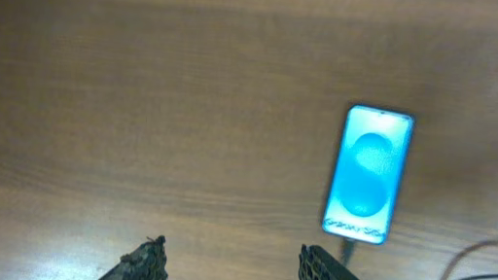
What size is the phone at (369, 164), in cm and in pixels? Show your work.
True size ~ 15.9 cm
Edge pixels: (352, 238), (383, 110)
Size in the image = sqrt((383 - 352)**2 + (238 - 110)**2) = 132 px
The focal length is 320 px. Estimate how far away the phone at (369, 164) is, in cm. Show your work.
Distance from the camera = focal length * true size / size in the image = 320 * 15.9 / 132 = 38.5 cm
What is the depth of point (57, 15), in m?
0.438
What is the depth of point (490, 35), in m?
0.376
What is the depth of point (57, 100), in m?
0.433
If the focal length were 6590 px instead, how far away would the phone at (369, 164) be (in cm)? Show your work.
Distance from the camera = focal length * true size / size in the image = 6590 * 15.9 / 132 = 793.8 cm
